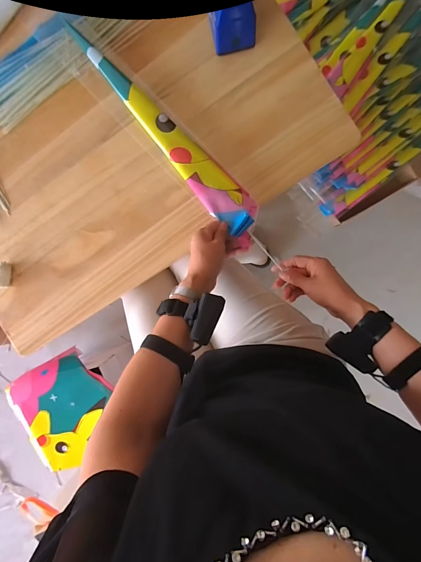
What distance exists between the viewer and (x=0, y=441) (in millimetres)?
1176

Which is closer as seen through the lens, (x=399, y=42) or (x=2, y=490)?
(x=399, y=42)

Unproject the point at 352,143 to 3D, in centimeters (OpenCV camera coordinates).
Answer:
(25.2, -24.3, 52.2)

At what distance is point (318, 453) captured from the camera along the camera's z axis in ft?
0.68

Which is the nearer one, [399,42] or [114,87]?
[114,87]

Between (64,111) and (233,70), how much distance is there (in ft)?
1.09

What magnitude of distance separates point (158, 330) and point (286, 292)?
236 millimetres

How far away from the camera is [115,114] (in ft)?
1.80

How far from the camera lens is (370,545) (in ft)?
0.50

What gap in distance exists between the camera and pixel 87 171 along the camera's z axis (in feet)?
1.88

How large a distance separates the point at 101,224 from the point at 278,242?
2.040 feet

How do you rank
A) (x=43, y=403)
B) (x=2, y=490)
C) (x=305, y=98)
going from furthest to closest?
1. (x=2, y=490)
2. (x=43, y=403)
3. (x=305, y=98)

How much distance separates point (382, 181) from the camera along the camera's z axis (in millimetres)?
918

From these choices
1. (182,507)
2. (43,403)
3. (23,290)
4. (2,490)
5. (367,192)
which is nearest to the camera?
(182,507)

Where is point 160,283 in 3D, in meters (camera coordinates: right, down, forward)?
(-0.102, 0.005, 0.603)

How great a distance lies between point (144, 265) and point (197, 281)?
0.558ft

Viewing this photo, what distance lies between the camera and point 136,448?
31.3 cm

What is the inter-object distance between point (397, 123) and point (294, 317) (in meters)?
0.77

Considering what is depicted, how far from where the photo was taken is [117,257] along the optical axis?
0.57 metres

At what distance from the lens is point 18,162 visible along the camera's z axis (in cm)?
59.0

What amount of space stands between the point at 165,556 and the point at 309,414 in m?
0.14

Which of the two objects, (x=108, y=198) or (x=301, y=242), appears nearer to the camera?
(x=108, y=198)

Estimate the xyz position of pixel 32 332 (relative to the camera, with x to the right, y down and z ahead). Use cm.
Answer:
(-35.9, 10.4, 59.3)
